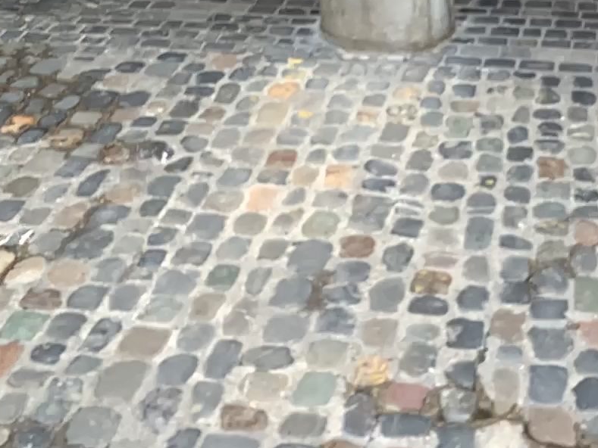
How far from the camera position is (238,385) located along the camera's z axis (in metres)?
2.50

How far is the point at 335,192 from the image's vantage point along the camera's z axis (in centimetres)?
316

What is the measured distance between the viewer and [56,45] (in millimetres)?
4114

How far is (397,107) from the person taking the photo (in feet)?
11.8

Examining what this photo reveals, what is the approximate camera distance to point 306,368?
2535 millimetres

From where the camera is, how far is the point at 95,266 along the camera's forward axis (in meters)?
2.90

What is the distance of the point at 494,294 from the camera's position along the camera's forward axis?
2.73m

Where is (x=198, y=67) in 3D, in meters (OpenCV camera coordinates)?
(-0.32, -0.50, 3.88)

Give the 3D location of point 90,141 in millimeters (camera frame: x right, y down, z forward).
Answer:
(-579, -234, 3479)

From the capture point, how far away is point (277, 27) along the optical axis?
163 inches

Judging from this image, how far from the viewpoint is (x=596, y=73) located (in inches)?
147

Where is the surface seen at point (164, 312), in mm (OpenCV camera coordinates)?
(-290, 189, 2731)
